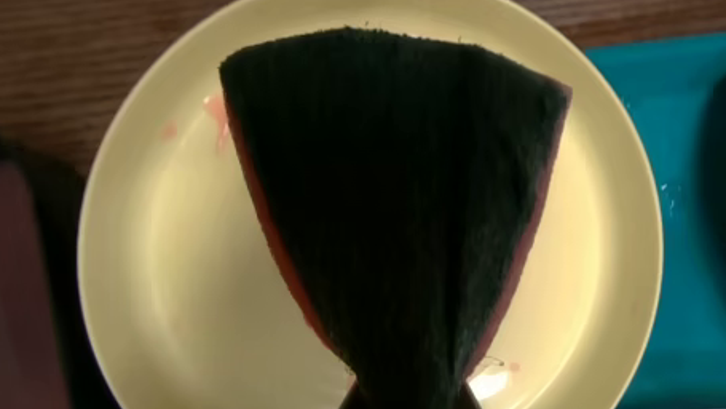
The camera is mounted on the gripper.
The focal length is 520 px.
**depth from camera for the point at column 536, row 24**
Approx. 6.1 inches

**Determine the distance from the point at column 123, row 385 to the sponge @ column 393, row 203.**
Approx. 5.8 inches

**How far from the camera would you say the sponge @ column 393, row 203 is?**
Approx. 2.3 inches

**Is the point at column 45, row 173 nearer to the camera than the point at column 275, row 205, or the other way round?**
The point at column 275, row 205

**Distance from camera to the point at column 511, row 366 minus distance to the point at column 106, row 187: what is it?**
Approx. 1.0 inches

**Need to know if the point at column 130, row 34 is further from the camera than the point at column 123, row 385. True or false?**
True

